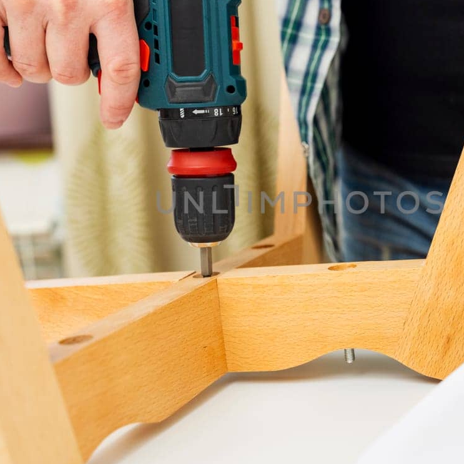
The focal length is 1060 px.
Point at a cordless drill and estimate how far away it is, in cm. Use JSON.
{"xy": [169, 55], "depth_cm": 62.5}
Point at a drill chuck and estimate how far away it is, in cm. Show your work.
Location: (203, 194)
Opposite edges: (201, 151), (205, 244)
Size in pixels = √((205 − 201)² + (244 − 151)²) = 93 px
Real size ≈ 5.6 cm
Depth = focal length × real size / size in pixels = 1060 × 5.6 / 93 = 63.8 cm
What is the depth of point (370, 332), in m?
0.607
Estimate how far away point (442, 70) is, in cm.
87.4
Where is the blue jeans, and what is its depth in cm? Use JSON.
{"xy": [413, 230], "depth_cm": 91.4}
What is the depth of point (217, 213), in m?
0.639
